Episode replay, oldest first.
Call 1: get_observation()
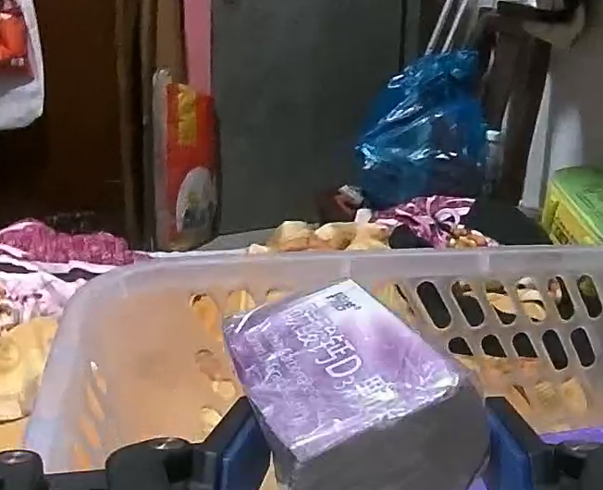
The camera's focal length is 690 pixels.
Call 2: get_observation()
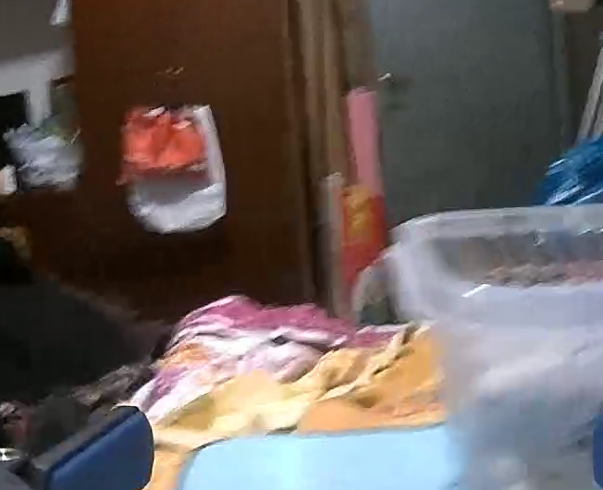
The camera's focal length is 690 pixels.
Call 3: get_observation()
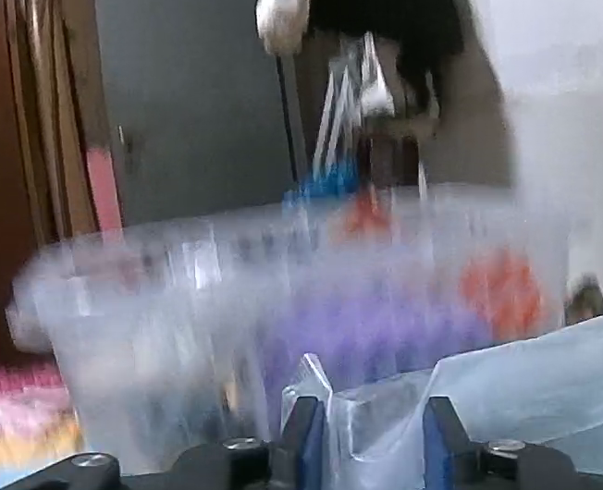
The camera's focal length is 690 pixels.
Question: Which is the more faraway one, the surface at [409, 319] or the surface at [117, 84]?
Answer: the surface at [117, 84]

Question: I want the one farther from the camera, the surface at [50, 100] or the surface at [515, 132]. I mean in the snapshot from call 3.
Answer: the surface at [50, 100]

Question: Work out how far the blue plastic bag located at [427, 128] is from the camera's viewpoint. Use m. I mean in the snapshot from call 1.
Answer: 1.52 metres

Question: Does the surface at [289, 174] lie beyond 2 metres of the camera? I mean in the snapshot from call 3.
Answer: yes

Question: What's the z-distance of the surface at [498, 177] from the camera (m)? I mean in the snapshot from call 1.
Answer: 1.58 metres

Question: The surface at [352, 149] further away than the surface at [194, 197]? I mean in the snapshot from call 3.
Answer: no

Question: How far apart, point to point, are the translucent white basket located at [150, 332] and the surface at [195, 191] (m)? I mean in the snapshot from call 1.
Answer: 2.32 metres

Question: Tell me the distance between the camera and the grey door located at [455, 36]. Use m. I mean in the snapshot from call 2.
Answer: 2.65 metres

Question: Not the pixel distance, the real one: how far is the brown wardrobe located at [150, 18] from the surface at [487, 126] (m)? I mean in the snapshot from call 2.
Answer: 1.40 metres

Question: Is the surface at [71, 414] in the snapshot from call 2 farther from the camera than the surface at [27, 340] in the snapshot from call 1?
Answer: yes

